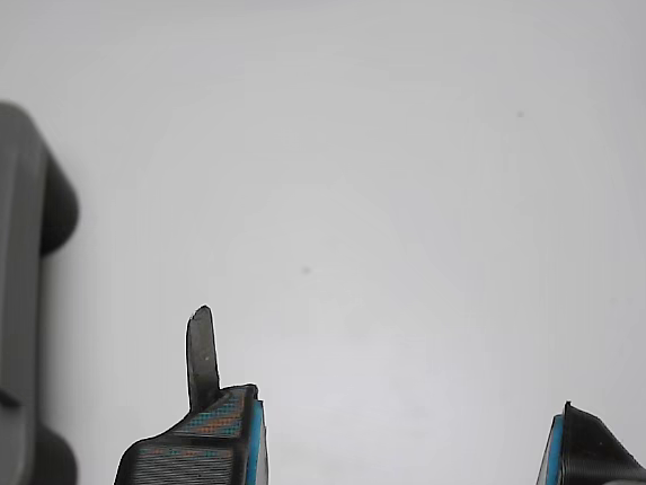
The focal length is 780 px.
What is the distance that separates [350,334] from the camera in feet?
0.941

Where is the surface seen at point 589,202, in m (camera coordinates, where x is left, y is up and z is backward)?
(-0.110, 0.017, -0.304)

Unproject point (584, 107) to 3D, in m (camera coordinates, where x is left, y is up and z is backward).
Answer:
(-0.116, 0.061, -0.325)

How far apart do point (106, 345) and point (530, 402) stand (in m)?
0.162

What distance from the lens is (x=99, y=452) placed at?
0.272 meters

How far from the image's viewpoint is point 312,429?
272 millimetres

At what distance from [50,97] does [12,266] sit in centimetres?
13.0

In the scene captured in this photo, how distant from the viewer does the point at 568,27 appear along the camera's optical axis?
34.6 cm

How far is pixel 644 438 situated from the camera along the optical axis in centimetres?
26.1

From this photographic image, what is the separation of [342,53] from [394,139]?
0.171 feet

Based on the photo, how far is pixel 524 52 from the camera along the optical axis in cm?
33.9

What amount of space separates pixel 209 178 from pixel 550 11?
184mm

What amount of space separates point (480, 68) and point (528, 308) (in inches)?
4.53

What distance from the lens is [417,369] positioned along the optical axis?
0.279 metres

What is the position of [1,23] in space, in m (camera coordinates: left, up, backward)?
(0.176, 0.121, -0.372)

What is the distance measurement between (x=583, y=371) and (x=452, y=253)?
2.72 inches

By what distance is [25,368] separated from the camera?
0.786 ft

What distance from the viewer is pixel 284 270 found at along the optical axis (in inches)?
11.79
